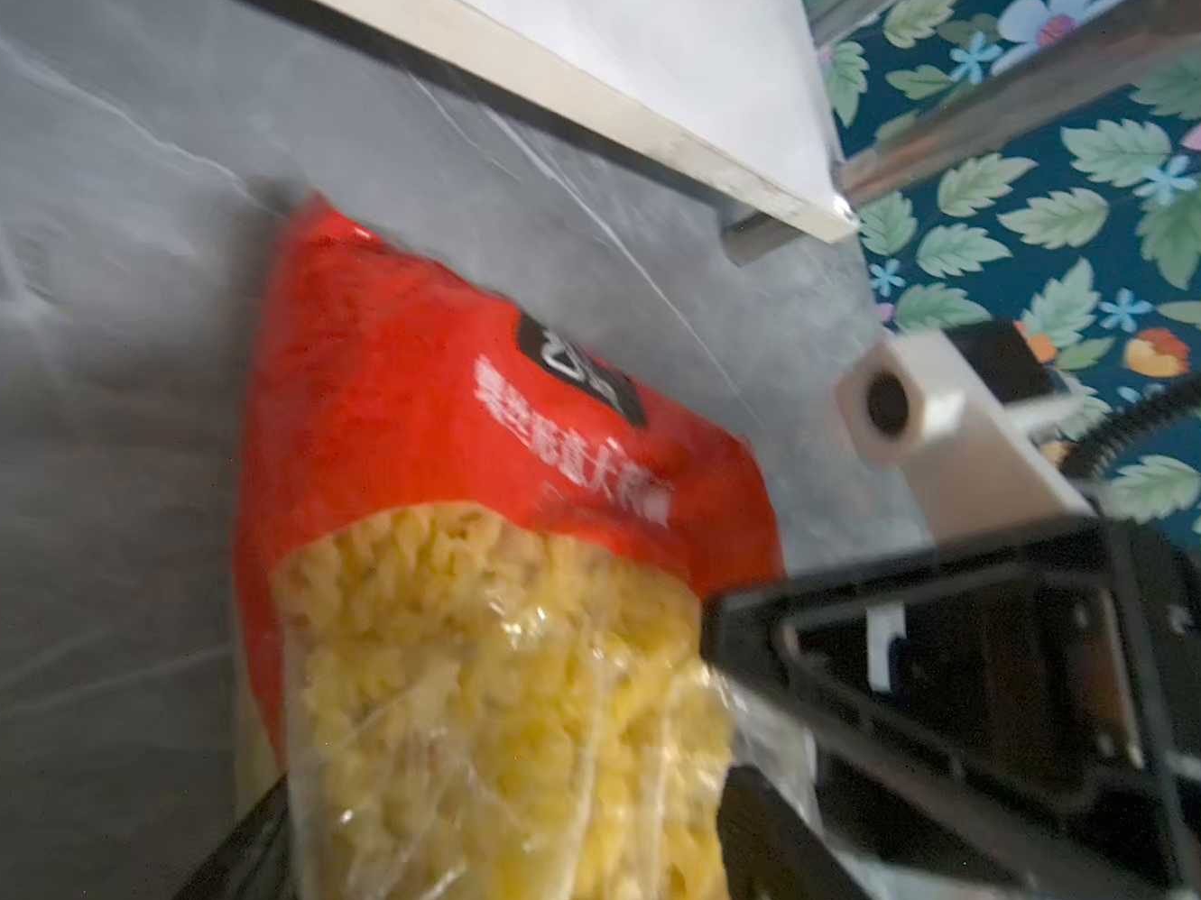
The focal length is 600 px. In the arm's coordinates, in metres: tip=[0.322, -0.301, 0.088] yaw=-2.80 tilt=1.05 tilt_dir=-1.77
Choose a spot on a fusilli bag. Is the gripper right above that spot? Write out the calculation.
Fusilli bag: at (494, 516)
Going straight down, the gripper lands at: (313, 776)
Error right in the picture: about 0.008 m
Error up in the picture: about 0.050 m
Picture right, in the arm's axes = (cos(yaw), sin(yaw)) = (cos(-2.80), sin(-2.80)) = (-0.942, -0.335)
Picture up, in the arm's axes = (-sin(yaw), cos(yaw)) = (0.335, -0.942)
Move = error right * picture right + error up * picture up = 0.008 * (-0.942, -0.335) + 0.050 * (0.335, -0.942) = (0.009, -0.050) m
Target = tip + move = (0.322, -0.301) + (0.009, -0.050) = (0.331, -0.351) m
Length of the move = sqrt(0.009^2 + (-0.050)^2) = 0.051 m
Lined up (within 0.02 m)? 0.051 >= 0.02, so no
